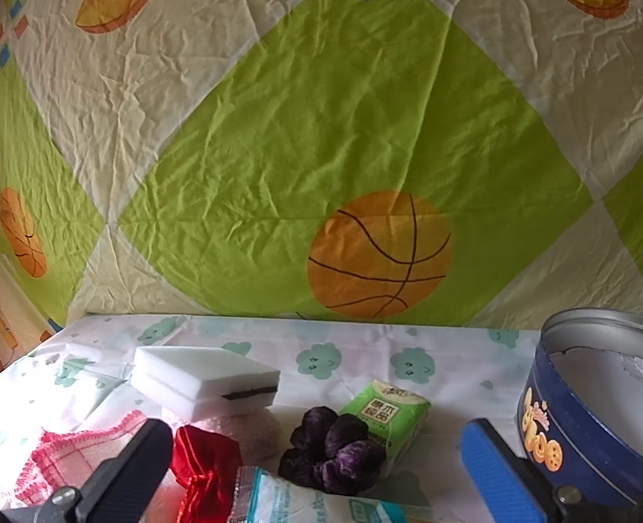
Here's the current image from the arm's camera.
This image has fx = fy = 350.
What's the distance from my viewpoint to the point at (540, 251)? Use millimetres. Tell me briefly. Roughly 332mm from the viewpoint.
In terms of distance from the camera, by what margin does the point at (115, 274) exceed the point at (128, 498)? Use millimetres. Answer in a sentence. It's 340mm farther away.
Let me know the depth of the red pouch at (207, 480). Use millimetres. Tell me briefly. 128mm from the camera.
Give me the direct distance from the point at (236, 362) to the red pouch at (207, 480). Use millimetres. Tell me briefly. 90mm
